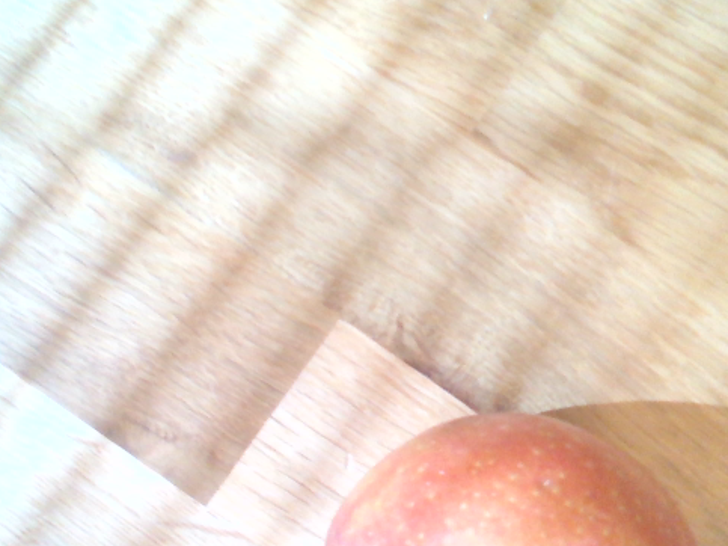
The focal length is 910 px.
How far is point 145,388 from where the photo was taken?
22.7 cm

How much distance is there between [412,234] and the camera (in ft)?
0.759

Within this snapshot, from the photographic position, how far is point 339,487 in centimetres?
22.3

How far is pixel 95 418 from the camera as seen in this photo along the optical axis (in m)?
0.225

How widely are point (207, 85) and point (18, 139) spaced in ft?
0.164

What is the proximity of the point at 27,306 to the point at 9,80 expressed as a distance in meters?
0.059

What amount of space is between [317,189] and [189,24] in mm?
55

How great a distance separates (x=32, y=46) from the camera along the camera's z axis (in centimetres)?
23.5

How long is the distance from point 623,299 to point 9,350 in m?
0.153

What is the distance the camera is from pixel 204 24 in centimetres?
23.6

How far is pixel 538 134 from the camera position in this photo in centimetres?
23.4

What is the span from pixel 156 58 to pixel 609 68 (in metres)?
0.116

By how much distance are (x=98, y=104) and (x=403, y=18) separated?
0.267 feet

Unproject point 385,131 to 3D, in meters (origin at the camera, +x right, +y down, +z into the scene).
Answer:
(0.005, -0.036, 0.234)

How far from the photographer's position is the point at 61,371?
0.742 ft

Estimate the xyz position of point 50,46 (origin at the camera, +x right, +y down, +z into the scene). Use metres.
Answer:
(-0.081, -0.059, 0.235)

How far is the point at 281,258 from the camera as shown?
0.230m

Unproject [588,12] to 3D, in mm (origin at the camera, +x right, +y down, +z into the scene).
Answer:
(57, -67, 238)
